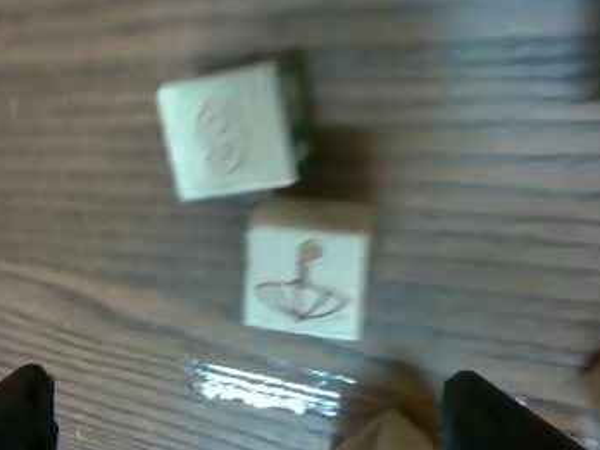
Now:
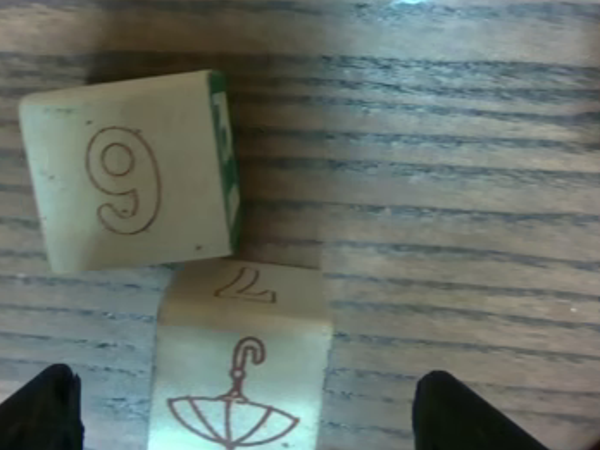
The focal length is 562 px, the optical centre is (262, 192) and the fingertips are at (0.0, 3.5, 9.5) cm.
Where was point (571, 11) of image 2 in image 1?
out of view
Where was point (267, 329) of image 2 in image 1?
[324, 234]
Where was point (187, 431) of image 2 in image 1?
[269, 308]
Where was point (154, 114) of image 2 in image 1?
[239, 95]
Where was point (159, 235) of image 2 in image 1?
[245, 174]
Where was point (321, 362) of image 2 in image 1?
[363, 260]
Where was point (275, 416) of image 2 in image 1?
[330, 297]
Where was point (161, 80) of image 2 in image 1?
[243, 72]
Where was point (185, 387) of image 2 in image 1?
[267, 275]
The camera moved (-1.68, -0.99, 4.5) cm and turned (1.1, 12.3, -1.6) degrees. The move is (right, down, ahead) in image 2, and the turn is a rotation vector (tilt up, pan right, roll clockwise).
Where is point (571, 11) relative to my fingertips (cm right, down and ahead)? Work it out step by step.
Match in image 1: out of view, so can't triangulate
Depth ≈ 11.2 cm
Right of the camera = (x - centre x) * depth / focal length = (571 - 262) * 11.2 / 562 = 6.2 cm
Down from the camera = (y - centre y) * depth / focal length = (11 - 192) * 11.2 / 562 = -3.6 cm
Offset = (right, down, depth) - fingertips = (6.2, -3.6, 11.2) - (0.0, 3.5, 9.5) = (6.2, -7.1, 1.7) cm
Between the fingers? no
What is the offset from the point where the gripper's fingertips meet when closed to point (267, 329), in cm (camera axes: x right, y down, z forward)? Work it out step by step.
Match in image 1: (324, 234)
Lens distortion: small
Corrected for the turn = (324, 234) rotated by (-1.1, -12.3, 1.6) degrees = (202, 245)
Disparity in y = 245 - 329 = -84 px
Pixels from centre = 245 - 192 = 53 px
Depth = (focal length * move down - pixels from centre * move ahead) / disparity = (562 * (-0.99) - 53 * 4.5) / (-84) = (-556.38 - 238.5) / (-84) = -794.88 / (-84) = 9.5 cm
Right of the camera = (x - centre x) * depth / focal length = (267 - 262) * 9.5 / 562 = 0.1 cm
Down from the camera = (y - centre y) * depth / focal length = (329 - 192) * 9.5 / 562 = 2.3 cm
Offset = (right, down, depth) - fingertips = (0.1, 2.3, 9.5) - (0.0, 3.5, 9.5) = (0.1, -1.2, 0.0) cm
Between the fingers? maybe
